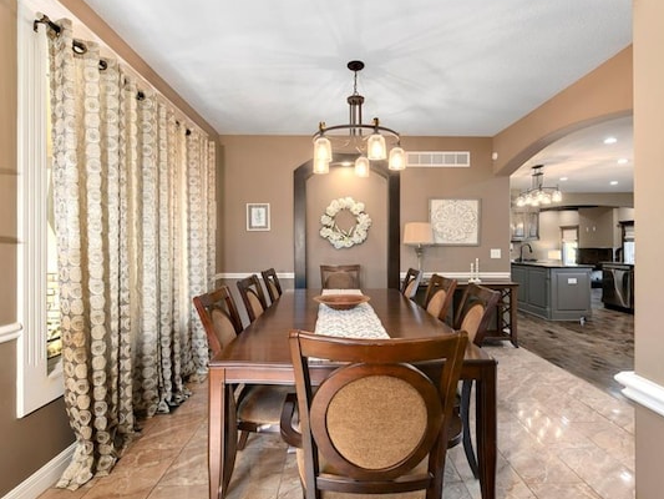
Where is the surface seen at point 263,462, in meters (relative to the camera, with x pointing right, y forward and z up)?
(-0.41, 2.07, -1.25)

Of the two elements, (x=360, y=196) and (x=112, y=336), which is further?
(x=360, y=196)

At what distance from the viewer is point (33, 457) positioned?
5.42ft

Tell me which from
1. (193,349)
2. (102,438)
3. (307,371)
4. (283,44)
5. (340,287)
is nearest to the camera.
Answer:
(307,371)

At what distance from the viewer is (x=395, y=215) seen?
475 cm

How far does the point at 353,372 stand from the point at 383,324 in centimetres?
107

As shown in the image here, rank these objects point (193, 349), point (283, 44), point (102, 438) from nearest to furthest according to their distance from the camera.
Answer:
point (102, 438)
point (283, 44)
point (193, 349)

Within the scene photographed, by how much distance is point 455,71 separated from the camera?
3033 mm

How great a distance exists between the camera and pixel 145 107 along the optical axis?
8.39 feet

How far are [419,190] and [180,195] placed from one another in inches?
118

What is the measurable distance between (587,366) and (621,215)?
860 centimetres

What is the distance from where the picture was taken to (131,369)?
2.21m

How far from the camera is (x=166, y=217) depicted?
2.83 m

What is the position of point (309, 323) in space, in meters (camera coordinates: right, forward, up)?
(-0.14, 2.13, -0.45)

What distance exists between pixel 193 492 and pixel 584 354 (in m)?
4.51

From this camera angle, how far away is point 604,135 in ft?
15.9

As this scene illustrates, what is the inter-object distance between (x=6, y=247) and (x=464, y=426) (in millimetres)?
2434

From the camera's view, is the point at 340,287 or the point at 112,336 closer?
the point at 112,336

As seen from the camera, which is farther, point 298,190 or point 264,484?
point 298,190

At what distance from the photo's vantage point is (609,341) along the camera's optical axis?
5.07 meters

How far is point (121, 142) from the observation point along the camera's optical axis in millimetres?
2155

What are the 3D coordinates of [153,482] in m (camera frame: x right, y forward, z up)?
(-0.96, 1.84, -1.25)

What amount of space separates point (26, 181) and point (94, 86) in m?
0.68
